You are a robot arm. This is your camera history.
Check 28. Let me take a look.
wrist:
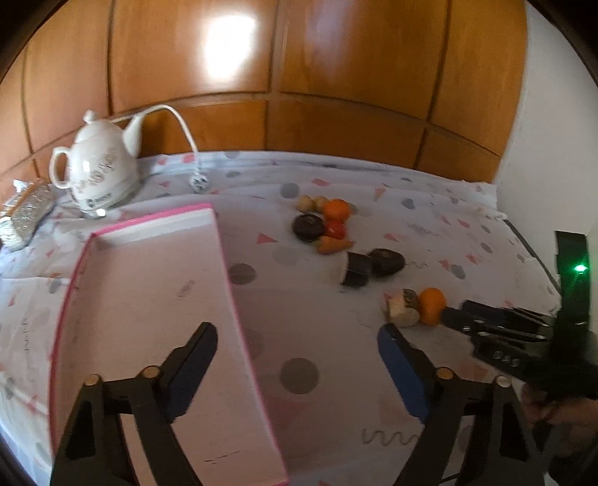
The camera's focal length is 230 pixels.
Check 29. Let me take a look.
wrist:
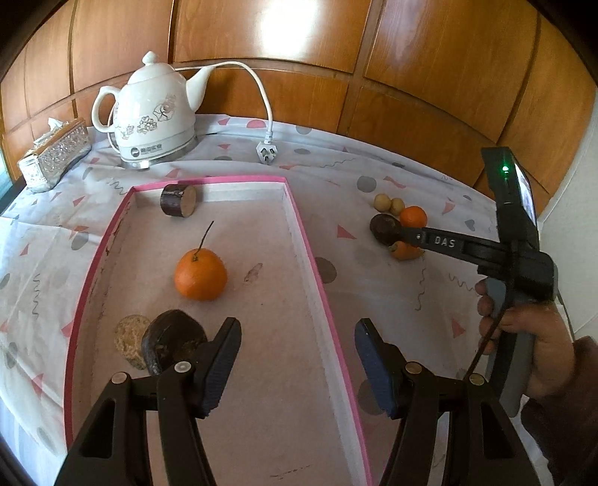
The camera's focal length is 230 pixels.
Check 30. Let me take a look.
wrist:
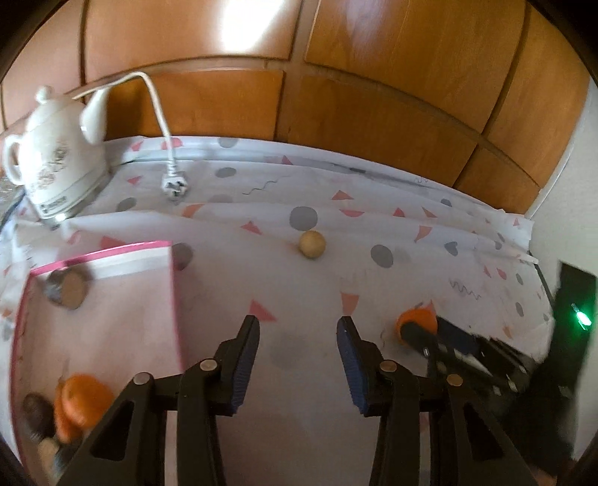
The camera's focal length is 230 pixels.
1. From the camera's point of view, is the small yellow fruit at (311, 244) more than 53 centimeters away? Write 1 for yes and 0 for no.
0
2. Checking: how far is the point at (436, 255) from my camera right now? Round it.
Around 28 centimeters.
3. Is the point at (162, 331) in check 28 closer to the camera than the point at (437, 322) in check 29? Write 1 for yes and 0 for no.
1
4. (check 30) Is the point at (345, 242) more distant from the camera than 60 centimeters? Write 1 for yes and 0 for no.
0
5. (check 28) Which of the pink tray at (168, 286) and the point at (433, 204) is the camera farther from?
The point at (433, 204).
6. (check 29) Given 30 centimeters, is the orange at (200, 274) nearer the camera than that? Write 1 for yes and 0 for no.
1
